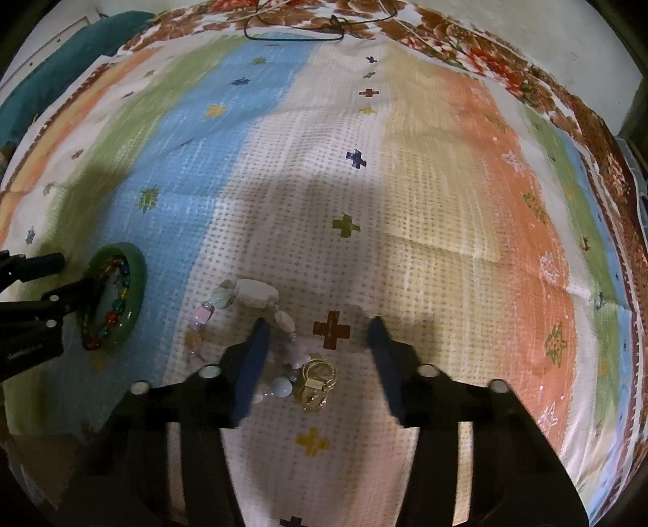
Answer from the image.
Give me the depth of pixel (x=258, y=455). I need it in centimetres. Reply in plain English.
Pixel (x=258, y=455) sits 9.2 cm from the camera.
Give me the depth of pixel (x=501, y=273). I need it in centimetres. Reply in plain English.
The distance between the camera and pixel (x=501, y=273) comes out to 14.2 cm.
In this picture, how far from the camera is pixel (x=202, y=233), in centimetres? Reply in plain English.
Measured from the camera, pixel (x=202, y=233) is 13.5 cm away.
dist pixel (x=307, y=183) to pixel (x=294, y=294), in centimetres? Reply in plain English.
The actual distance between pixel (x=307, y=183) and pixel (x=294, y=294) is close to 7.2 cm.
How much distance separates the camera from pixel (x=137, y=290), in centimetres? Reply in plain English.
From the viewpoint of this photo, pixel (x=137, y=290) is 11.5 cm away.
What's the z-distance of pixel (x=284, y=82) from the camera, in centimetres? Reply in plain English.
Pixel (x=284, y=82) has a depth from the camera of 20.9 cm.
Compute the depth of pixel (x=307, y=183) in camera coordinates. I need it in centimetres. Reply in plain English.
Along the camera's viewing axis, pixel (x=307, y=183) is 15.1 cm out.
